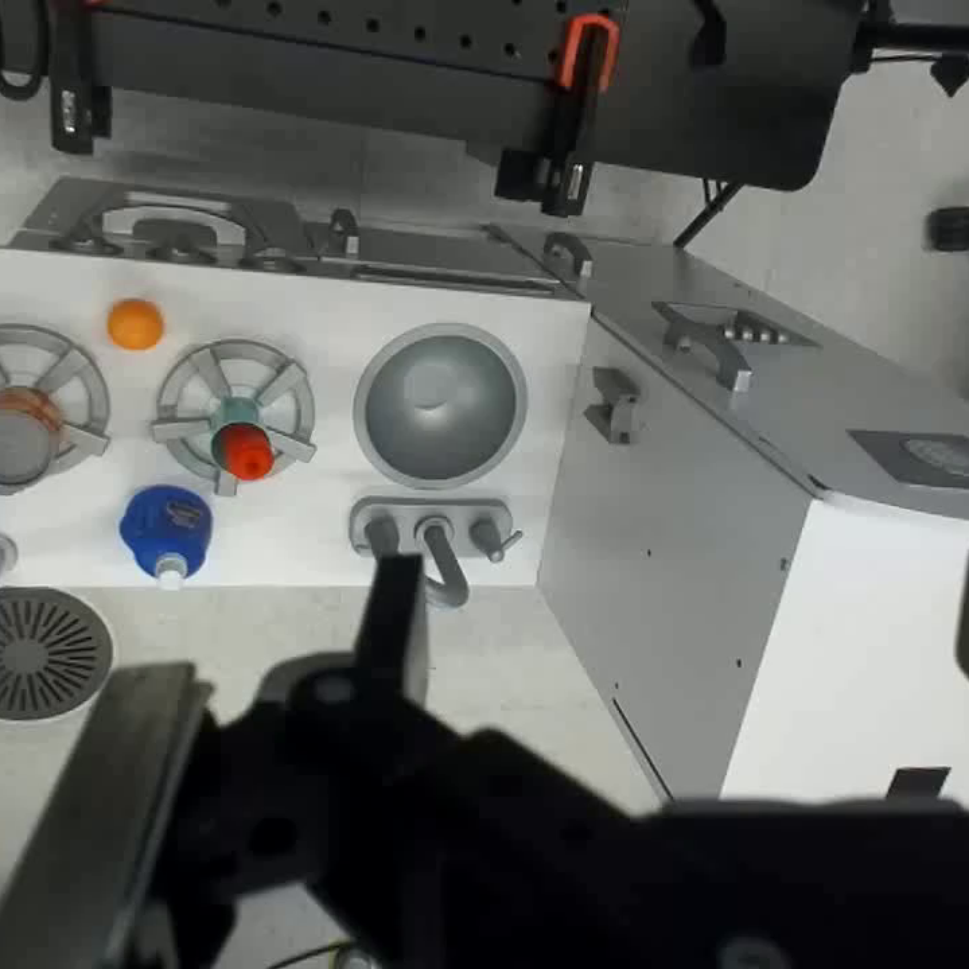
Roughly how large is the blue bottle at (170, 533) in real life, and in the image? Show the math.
True span ~ 8.8 cm
Edges: (134, 496), (201, 564)
Apparent span = sqrt((201 - 134)**2 + (564 - 496)**2) = 95 px
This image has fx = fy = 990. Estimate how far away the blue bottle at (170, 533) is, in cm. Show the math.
Distance = focal length * true span / apparent span = 990 * 8.8 / 95 = 91.7 cm
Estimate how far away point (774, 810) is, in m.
0.098
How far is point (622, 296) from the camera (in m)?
0.958
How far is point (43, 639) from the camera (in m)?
1.415
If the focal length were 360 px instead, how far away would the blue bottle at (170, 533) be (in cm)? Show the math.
Distance = focal length * true span / apparent span = 360 * 8.8 / 95 = 33.3 cm
